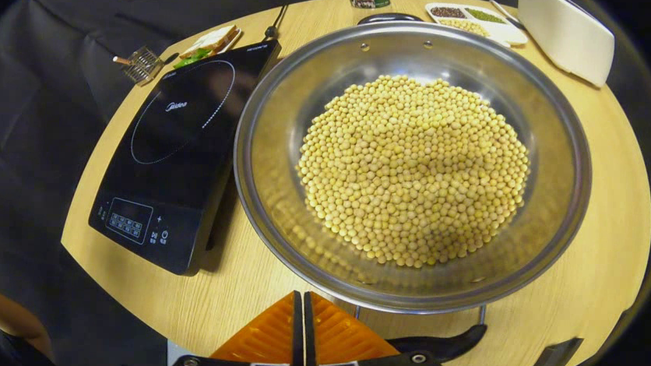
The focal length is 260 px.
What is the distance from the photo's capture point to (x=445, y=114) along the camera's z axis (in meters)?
0.20

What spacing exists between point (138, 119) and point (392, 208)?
1.181 feet

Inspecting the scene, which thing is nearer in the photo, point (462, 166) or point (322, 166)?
point (462, 166)

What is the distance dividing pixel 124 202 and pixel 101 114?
37.03 inches

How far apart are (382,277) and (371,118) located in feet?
0.50

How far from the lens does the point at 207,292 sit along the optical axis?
7.71 inches

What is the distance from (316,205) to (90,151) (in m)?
1.07

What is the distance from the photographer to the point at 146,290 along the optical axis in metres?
0.21

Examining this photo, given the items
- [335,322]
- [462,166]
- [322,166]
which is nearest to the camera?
[335,322]

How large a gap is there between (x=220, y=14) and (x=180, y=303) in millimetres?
808

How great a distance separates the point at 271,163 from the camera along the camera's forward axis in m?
0.20

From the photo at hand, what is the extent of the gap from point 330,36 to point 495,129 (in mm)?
178

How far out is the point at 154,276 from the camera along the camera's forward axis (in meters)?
0.21

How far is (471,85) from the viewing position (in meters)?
0.20

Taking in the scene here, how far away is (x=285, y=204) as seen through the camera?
0.19 metres

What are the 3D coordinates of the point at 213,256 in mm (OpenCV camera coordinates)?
(-106, 80, 211)

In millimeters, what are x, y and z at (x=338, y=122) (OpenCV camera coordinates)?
(13, -63, 224)

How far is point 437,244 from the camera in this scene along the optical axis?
16.1 centimetres

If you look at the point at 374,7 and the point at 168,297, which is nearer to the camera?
the point at 168,297

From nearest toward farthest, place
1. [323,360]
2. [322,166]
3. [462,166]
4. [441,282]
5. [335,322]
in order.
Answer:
[323,360] < [335,322] < [441,282] < [462,166] < [322,166]

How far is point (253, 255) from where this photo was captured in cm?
20.4

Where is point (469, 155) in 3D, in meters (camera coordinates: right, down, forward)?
(0.121, -0.026, 0.181)

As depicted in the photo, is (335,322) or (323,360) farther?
(335,322)
